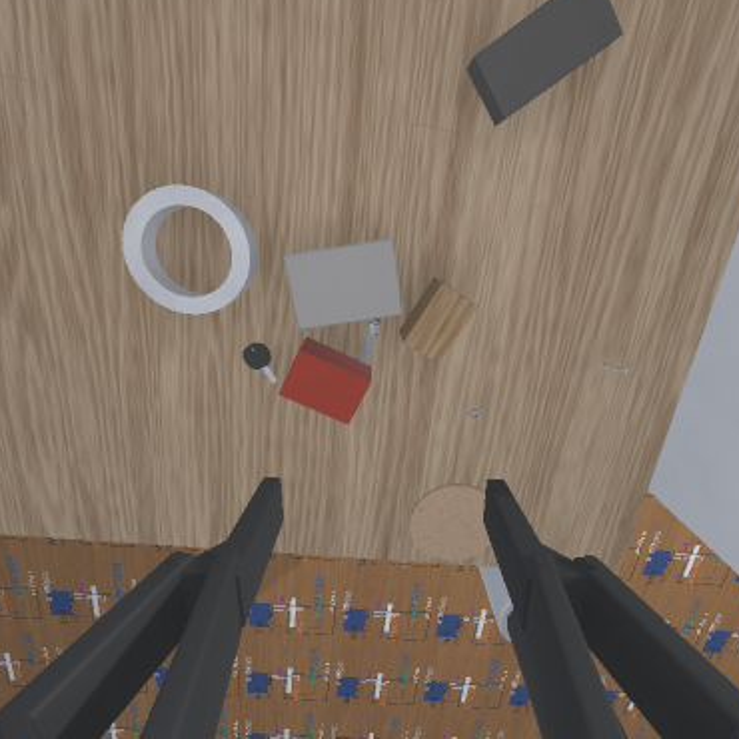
- Give the two-axis move, ignoring depth, that centers the gripper on the coaster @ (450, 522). Measure in cm. No need to be exact.
- right by 8 centimeters, down by 20 centimeters
- Give the two-axis move, ignoring depth, that centers the gripper on point (70, 42). Measure in cm. No need to be exact.
- left by 25 centimeters, up by 25 centimeters
- Give the two-axis move, ignoring depth, that centers the gripper on the roll of tape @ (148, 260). Measure in cm. No need to be exact.
- left by 20 centimeters, up by 9 centimeters
- Give the two-axis move, ignoring depth, that centers the gripper on the block @ (436, 320). Measure in cm. No need to be exact.
- right by 4 centimeters, up by 4 centimeters
- Give the two-axis move, ignoring depth, that centers the gripper on the block @ (344, 284). Measure in cm. No need to be exact.
- left by 3 centimeters, up by 7 centimeters
- Give the two-axis move, ignoring depth, that centers the gripper on the block @ (544, 46). Measure in cm. No need to be exact.
- right by 12 centimeters, up by 24 centimeters
